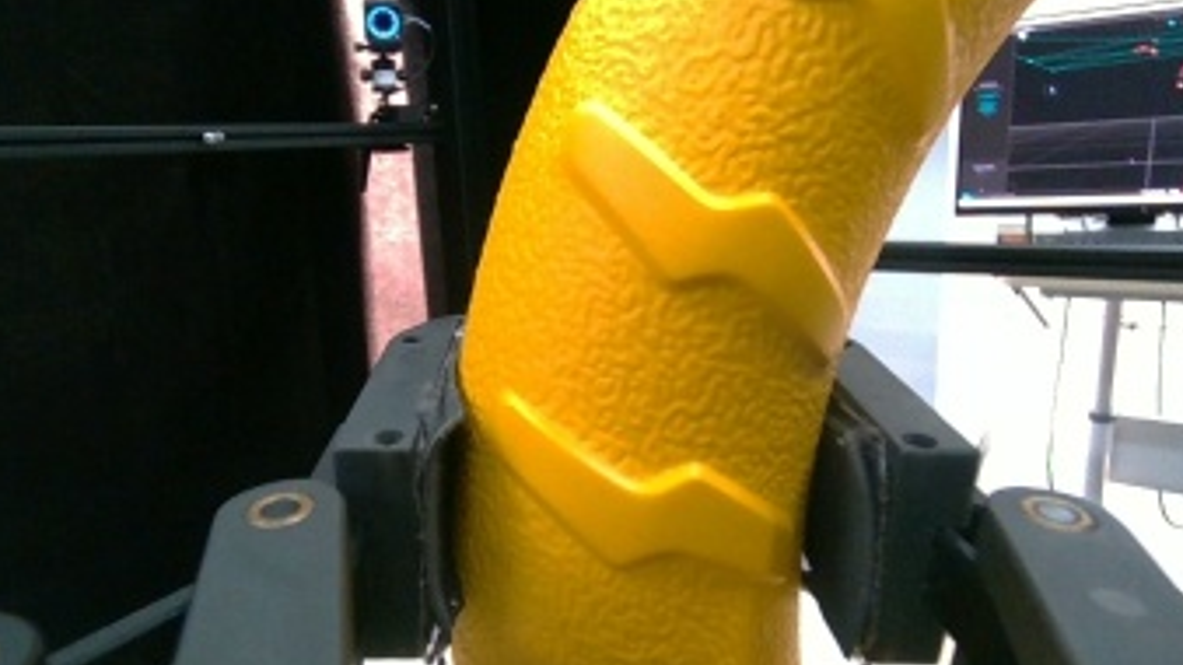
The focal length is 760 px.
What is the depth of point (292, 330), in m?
1.375
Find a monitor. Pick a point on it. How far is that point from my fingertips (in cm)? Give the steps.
Where the fingertips would meet: at (614, 393), depth ≈ 11.2 cm
Monitor: at (1132, 106), depth ≈ 130.5 cm
Forward = object depth - fingertip depth = 130.5 - 11.2 = 119.3 cm
Right of the fingertips ≈ 99.4 cm
Down from the fingertips ≈ -40.9 cm
Distance = sqrt(forward^2 + right^2 + down^2) = sqrt(119.3^2 + 99.4^2 + (-40.9)^2) = 160.6 cm
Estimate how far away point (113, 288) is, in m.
1.122
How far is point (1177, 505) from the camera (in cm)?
179.2
